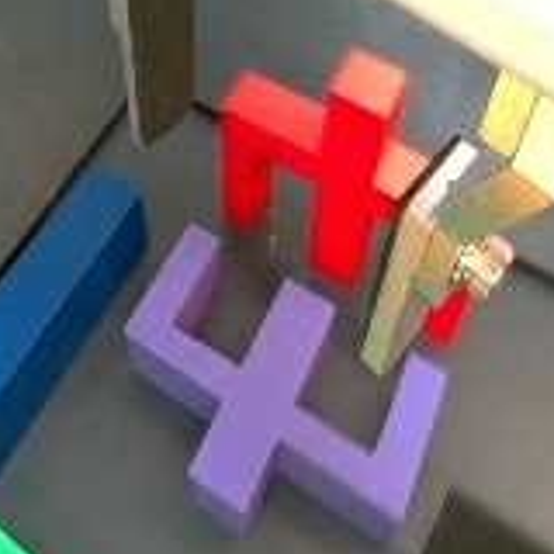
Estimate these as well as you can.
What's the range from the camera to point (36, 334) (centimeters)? About 26.8 centimeters.
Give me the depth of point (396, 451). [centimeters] Around 25.9 centimeters.
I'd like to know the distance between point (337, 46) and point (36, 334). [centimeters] Around 23.8 centimeters, point to point.
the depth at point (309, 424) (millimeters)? 263 millimeters.
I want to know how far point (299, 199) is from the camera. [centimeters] Close to 37.5 centimeters.
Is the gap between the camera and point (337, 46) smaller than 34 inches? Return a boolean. True
